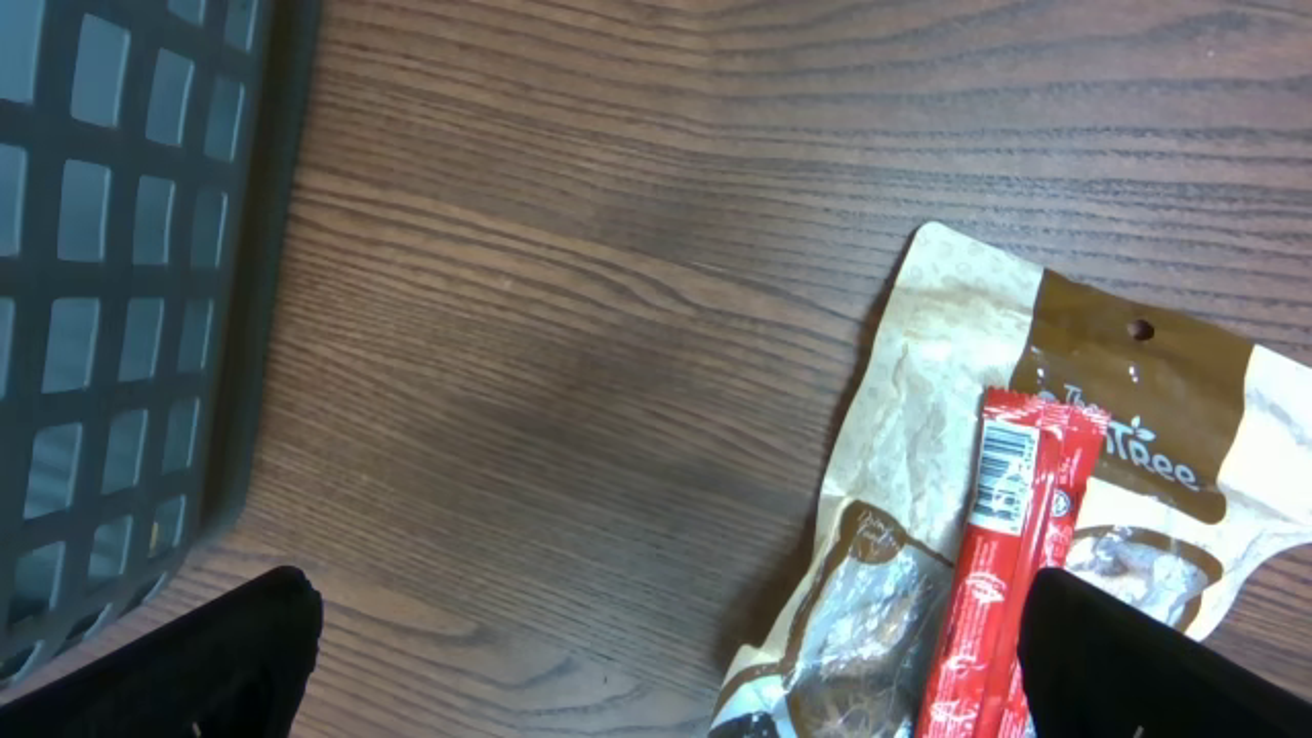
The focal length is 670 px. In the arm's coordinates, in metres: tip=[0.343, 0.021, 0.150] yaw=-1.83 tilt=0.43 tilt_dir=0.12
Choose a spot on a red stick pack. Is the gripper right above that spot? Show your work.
Red stick pack: at (1040, 433)
Spot straight below the gripper: (725, 438)
Gap right in the picture ≈ 0.097 m
Gap up in the picture ≈ 0.010 m
Picture right, in the arm's axes = (cos(yaw), sin(yaw)) = (cos(-1.83), sin(-1.83)) = (-0.256, -0.967)
Picture up, in the arm's axes = (-sin(yaw), cos(yaw)) = (0.967, -0.256)
Move = gap right × picture right + gap up × picture up = 0.097 × (-0.256, -0.967) + 0.010 × (0.967, -0.256) = (-0.015, -0.096) m
Goal = tip + move = (0.343, 0.021) + (-0.015, -0.096) = (0.328, -0.075) m
Distance to move = √((-0.015)² + (-0.096)²) = 0.097 m
Lined up (within 0.02 m)? 0.097 ≥ 0.02, so no
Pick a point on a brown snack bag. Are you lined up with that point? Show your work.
Brown snack bag: at (1196, 509)
Spot straight below the gripper: (725, 438)
Gap right in the picture ≈ 0.148 m
Gap up in the picture ≈ -0.013 m
Picture right, in the arm's axes = (cos(yaw), sin(yaw)) = (cos(-1.83), sin(-1.83)) = (-0.256, -0.967)
Picture up, in the arm's axes = (-sin(yaw), cos(yaw)) = (0.967, -0.256)
Move = gap right × picture right + gap up × picture up = 0.148 × (-0.256, -0.967) + (-0.013) × (0.967, -0.256) = (-0.050, -0.140) m
Goal = tip + move = (0.343, 0.021) + (-0.050, -0.140) = (0.293, -0.119) m
Distance to move = √((-0.050)² + (-0.140)²) = 0.149 m
Lined up (within 0.02 m)? 0.149 ≥ 0.02, so no
